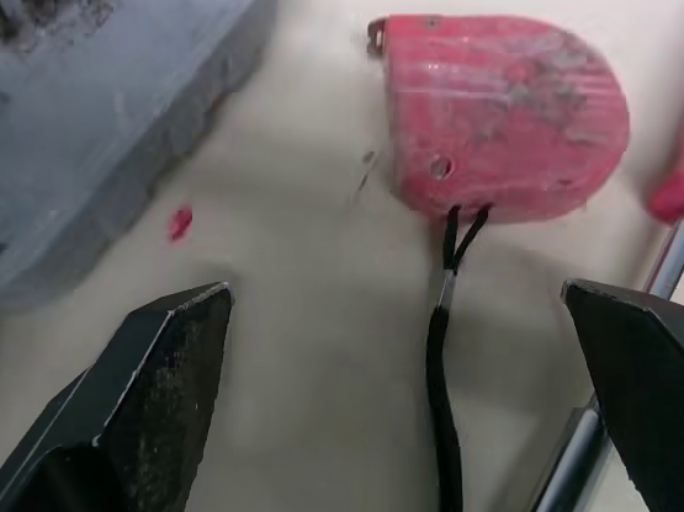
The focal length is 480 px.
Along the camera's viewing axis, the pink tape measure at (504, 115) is 122mm out.
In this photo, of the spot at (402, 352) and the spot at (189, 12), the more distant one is the spot at (189, 12).
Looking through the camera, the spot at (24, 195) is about 121mm away.
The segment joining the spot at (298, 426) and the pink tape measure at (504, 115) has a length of 91mm.
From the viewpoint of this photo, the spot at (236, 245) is 124mm away.
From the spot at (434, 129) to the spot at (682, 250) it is 67mm.
